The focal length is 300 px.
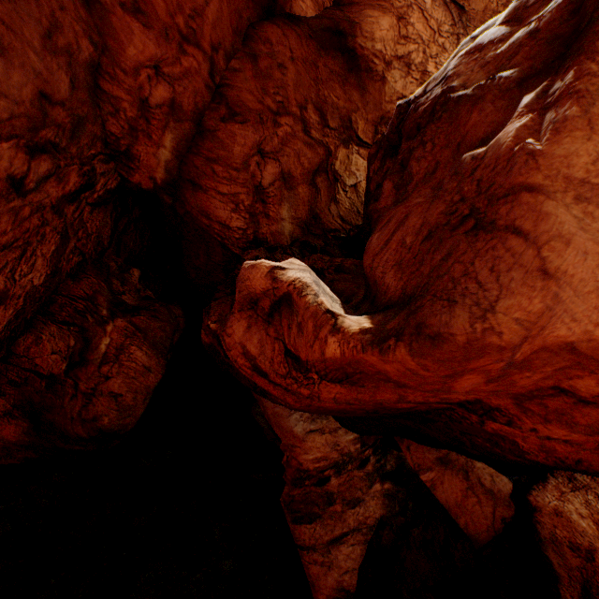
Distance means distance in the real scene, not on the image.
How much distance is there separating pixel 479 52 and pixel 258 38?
9.48 m

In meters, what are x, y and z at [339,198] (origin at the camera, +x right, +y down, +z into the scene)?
(1.87, -4.73, 14.07)

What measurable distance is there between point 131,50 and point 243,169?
5424mm

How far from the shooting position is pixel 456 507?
9414 millimetres

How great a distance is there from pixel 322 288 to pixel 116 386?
11.2 meters

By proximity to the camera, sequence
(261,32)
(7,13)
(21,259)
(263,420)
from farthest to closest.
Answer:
(263,420), (261,32), (21,259), (7,13)

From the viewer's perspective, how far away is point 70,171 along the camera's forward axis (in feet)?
35.8

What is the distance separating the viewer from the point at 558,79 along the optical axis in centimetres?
403

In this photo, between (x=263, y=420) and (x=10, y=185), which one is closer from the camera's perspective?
(x=10, y=185)

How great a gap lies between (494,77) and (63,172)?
12974 mm

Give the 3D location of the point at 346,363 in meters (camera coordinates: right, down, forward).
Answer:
(0.81, 1.10, 5.14)

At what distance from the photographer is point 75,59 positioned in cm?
1002

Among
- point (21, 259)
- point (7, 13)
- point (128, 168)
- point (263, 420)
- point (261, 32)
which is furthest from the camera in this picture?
point (263, 420)

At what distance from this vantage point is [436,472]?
33.4 feet

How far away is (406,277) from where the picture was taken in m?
4.74

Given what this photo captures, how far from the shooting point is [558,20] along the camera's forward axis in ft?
15.0

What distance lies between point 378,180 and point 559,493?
9.21 meters

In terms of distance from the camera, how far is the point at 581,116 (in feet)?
11.5

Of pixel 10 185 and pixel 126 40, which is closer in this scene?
pixel 10 185

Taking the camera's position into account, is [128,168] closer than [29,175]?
No

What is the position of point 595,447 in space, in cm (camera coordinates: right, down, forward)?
(583, 292, 589)

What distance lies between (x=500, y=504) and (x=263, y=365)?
8506 millimetres

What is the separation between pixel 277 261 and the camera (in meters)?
9.80
